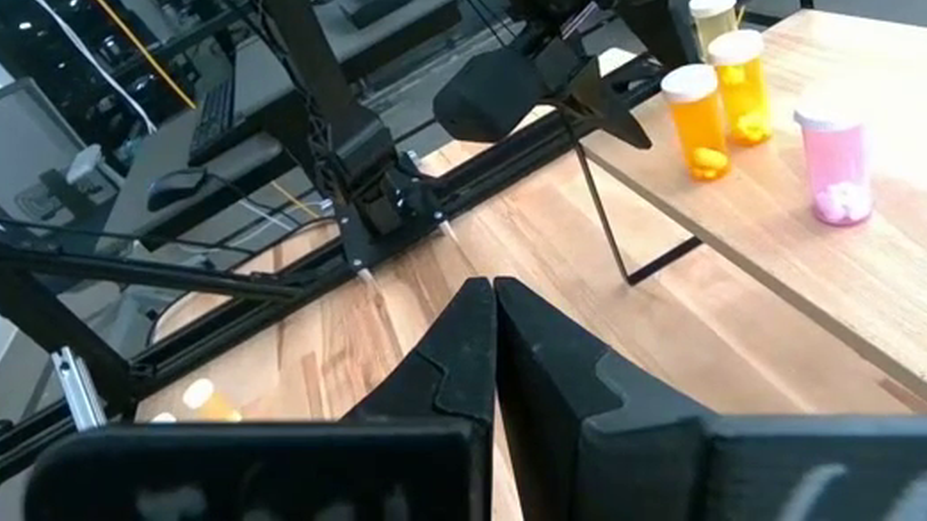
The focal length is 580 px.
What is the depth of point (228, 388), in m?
0.617
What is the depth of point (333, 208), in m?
0.783
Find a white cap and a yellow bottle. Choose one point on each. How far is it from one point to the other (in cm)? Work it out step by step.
White cap: at (691, 82), depth ≈ 29.7 cm
Yellow bottle: at (739, 47), depth ≈ 31.1 cm
Offset in the image plane ≈ 3.9 cm
Depth offset = 31.1 - 29.7 = 1.4 cm
Straight-line distance = √(offset in the image plane² + depth offset²) = √(3.9² + 1.4²) = 4.1 cm
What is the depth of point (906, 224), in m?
0.248
